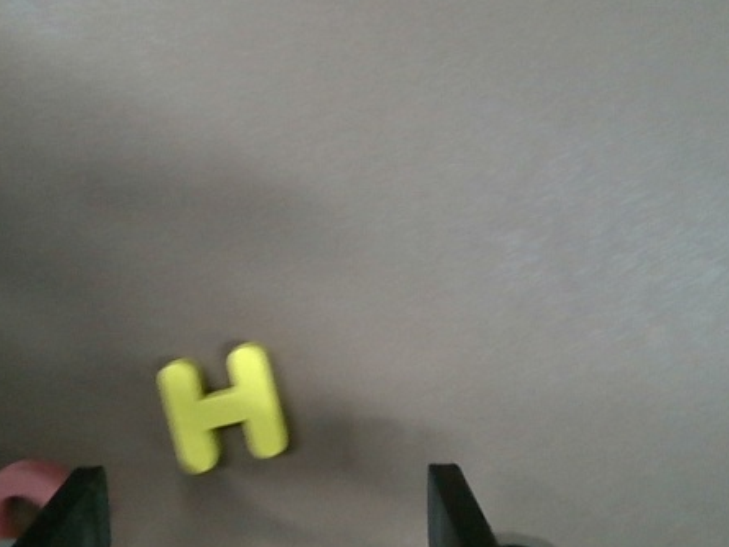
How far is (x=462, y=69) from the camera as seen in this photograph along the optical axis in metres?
0.18

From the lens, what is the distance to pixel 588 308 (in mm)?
183

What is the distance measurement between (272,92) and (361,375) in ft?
0.28

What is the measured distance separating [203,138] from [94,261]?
48 millimetres

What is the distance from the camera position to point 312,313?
181mm

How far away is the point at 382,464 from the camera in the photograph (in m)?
0.18

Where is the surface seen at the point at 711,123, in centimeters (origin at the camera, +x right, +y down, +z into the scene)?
(9.5, -4.1, 17.9)

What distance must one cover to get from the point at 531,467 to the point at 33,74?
0.18 meters

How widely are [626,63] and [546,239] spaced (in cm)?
5.3

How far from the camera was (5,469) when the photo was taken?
0.18 metres

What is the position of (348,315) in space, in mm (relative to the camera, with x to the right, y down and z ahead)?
(-5, 12, 181)

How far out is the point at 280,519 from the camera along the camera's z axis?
0.611 feet

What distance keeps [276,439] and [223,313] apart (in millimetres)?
38

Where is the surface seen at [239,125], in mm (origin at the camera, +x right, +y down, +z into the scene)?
(-35, -42, 176)

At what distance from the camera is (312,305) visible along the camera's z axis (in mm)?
181

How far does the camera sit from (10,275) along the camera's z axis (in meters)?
0.18

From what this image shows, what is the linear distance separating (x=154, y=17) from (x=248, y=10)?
0.088 ft

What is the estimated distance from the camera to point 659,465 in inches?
7.38
